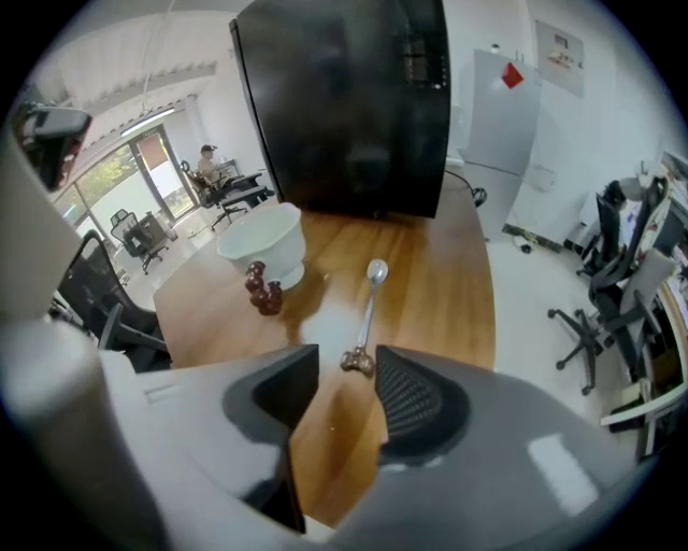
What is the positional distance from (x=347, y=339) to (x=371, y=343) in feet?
0.079

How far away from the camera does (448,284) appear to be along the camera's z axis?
0.182m

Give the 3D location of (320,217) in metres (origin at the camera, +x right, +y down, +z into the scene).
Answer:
(-0.055, -0.110, 0.334)

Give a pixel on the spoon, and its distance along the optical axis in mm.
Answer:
(368, 307), 178 mm

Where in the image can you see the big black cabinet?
[344,98]

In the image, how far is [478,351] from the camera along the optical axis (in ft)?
0.404

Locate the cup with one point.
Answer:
(262, 242)

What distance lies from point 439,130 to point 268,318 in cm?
32.1

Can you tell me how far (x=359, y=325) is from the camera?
0.164 meters

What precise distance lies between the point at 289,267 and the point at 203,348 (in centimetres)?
16.0

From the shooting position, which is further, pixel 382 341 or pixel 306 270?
pixel 306 270

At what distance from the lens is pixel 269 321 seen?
0.179 metres

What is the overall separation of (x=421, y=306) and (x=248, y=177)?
1.388m

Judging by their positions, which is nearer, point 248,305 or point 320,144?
point 248,305

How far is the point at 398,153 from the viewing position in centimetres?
19.8

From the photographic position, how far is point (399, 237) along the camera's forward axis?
257 millimetres

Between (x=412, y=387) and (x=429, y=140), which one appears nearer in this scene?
(x=412, y=387)

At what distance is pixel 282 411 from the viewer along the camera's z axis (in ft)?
0.196

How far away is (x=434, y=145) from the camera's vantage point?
0.552 feet

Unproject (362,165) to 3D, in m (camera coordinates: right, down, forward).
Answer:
(0.026, -0.169, 0.235)
